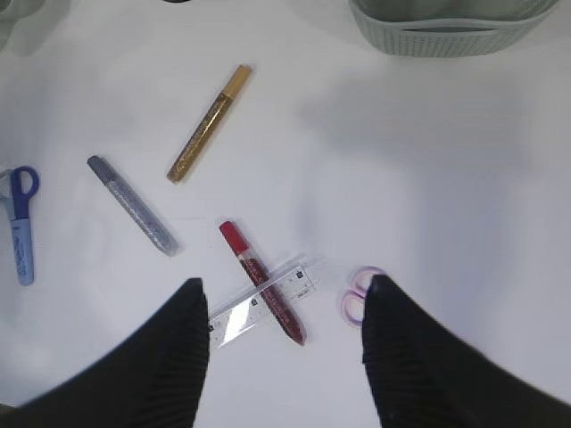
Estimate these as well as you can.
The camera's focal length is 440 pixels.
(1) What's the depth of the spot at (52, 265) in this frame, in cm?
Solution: I'd estimate 45.4 cm.
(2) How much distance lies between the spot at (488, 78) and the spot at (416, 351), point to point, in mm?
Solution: Roughly 353 mm.
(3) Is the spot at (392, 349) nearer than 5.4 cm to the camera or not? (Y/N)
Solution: N.
